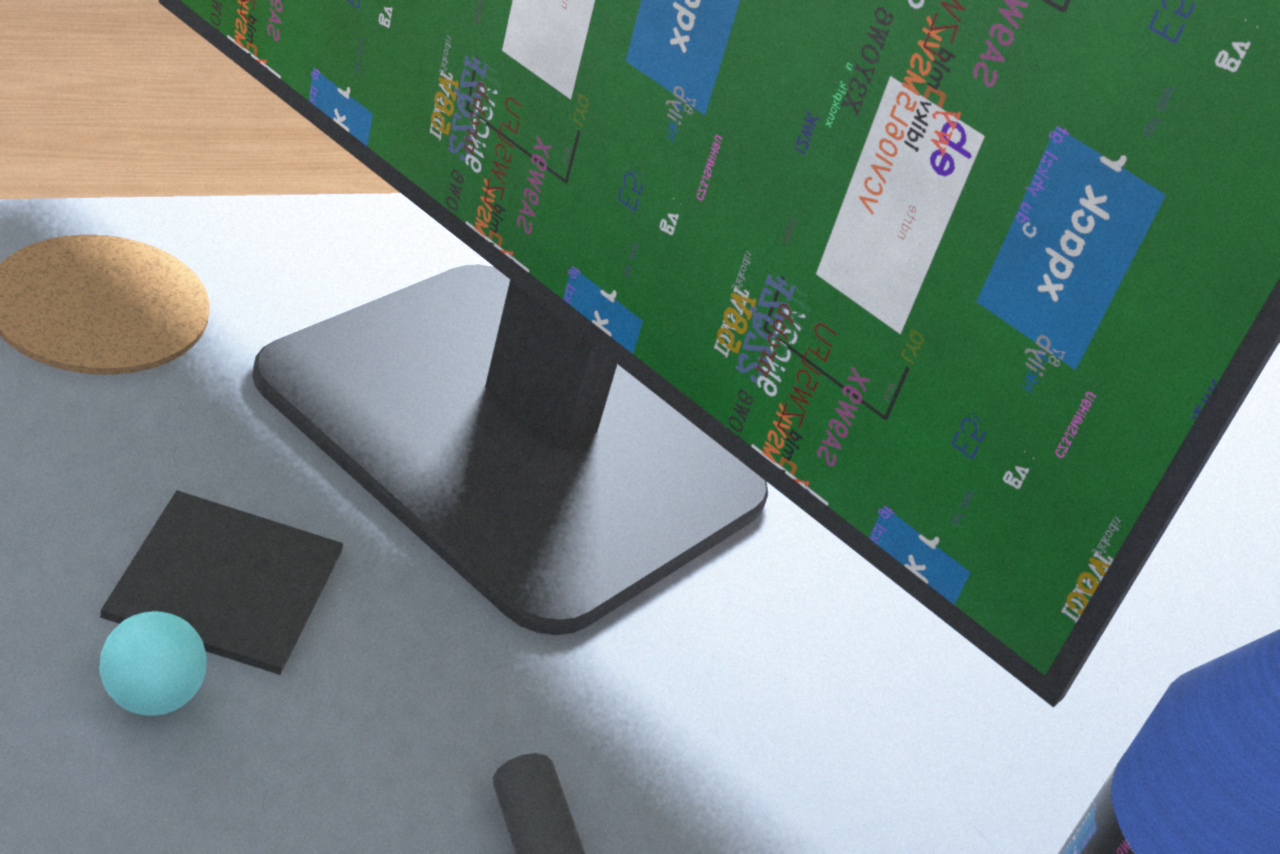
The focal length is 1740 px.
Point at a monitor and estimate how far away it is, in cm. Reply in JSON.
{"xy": [794, 285], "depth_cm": 68.6}
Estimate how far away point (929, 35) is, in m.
0.603
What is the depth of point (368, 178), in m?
2.109
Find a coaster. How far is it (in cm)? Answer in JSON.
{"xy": [100, 304], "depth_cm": 84.6}
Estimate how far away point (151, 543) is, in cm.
73.7
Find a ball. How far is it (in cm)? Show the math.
Position in the image: (153, 663)
Endpoints: (100, 664), (205, 664)
Size in the image = 205 - 100 = 105 px
Actual size ≈ 3.9 cm
Distance from the camera = focal length · actual size / size in the image = 1740 · 3.9 / 105 = 64.6 cm
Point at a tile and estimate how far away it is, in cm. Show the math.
Position in the image: (227, 579)
Endpoints: (136, 553), (312, 609)
Size in the image = √((312 - 136)² + (609 - 553)²) = 185 px
Actual size ≈ 7.7 cm
Distance from the camera = focal length · actual size / size in the image = 1740 · 7.7 / 185 = 72.4 cm
